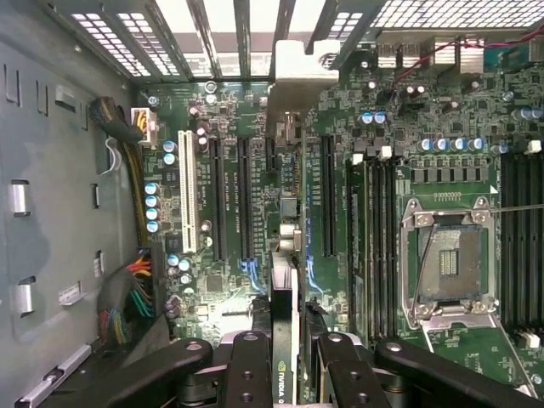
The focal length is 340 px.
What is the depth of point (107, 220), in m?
0.203
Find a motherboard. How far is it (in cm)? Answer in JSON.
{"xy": [405, 173], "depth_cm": 25.6}
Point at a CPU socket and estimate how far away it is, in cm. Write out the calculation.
Position in the image: (446, 263)
Edges: (399, 263), (494, 261)
Span in pixels = sqrt((494 - 399)^2 + (263 - 261)^2) = 95 px
Physical span: about 7.8 cm
Distance from the camera = focal length * physical span / span in pixels = 340 * 7.8 / 95 = 27.9 cm
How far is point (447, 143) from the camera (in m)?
0.257
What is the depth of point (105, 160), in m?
0.203
